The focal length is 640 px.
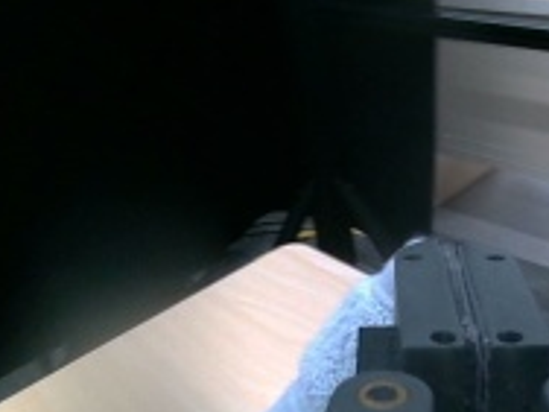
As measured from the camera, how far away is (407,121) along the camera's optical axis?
140.5 cm

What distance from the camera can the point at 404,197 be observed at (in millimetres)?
1510

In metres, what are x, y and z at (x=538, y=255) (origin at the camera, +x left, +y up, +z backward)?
(-0.752, -0.138, -1.707)

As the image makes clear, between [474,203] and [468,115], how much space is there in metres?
0.429

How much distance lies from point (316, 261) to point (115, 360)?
228 mm

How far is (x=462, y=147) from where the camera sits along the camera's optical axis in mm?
1773

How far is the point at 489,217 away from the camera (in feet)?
6.397

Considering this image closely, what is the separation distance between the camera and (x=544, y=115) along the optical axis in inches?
59.78

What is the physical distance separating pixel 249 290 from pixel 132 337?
124 mm

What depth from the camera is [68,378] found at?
24.46 inches

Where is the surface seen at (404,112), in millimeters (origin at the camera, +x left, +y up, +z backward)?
(-291, 207, -1398)

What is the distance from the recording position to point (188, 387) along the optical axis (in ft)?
1.873

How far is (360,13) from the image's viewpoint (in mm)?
1322

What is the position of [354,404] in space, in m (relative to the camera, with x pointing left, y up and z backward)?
(-0.008, -0.021, -0.064)

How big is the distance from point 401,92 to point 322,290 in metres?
0.830

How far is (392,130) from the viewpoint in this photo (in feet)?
4.726
